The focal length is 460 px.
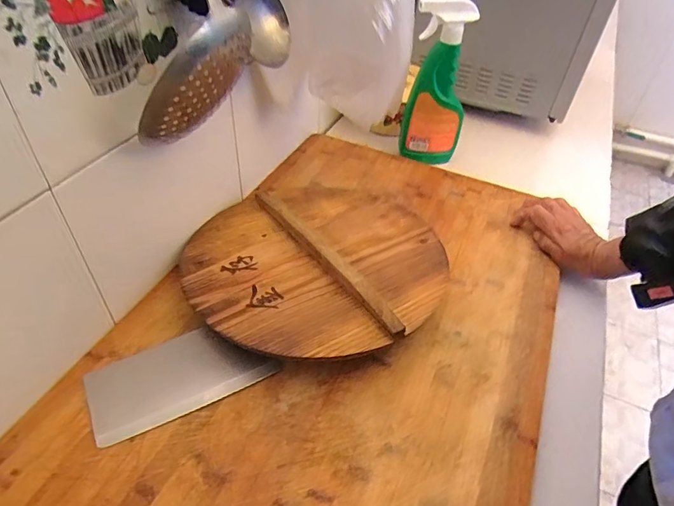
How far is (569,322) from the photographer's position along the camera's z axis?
22.32 inches

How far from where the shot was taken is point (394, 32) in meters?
0.525

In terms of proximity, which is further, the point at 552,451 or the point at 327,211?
the point at 327,211

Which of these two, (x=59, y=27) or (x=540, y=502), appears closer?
(x=59, y=27)

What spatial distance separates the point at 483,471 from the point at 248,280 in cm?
30.0

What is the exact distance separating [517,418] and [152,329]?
38.9 cm

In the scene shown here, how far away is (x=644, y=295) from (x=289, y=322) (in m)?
0.425

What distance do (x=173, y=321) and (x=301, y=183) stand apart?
0.286 m

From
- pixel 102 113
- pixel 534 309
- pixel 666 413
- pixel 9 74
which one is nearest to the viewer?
pixel 666 413

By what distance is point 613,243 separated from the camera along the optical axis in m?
0.575

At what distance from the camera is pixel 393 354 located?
0.494 meters

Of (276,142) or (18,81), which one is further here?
(276,142)

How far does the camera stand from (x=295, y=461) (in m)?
0.409

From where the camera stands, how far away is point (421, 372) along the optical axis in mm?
483

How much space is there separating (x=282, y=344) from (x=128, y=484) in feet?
0.570

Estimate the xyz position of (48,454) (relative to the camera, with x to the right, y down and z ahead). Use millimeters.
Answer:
(-255, 179, 404)

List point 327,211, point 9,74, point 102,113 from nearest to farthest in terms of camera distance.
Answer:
point 9,74 → point 102,113 → point 327,211

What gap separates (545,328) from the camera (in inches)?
20.81

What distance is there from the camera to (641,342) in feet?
4.943

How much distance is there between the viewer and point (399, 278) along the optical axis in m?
0.515

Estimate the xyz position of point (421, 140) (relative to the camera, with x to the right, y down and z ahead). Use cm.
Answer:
(14.4, -19.2, 77.6)

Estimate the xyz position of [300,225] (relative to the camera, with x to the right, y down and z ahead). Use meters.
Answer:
(-0.045, -0.034, 0.559)

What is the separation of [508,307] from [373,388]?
0.199m
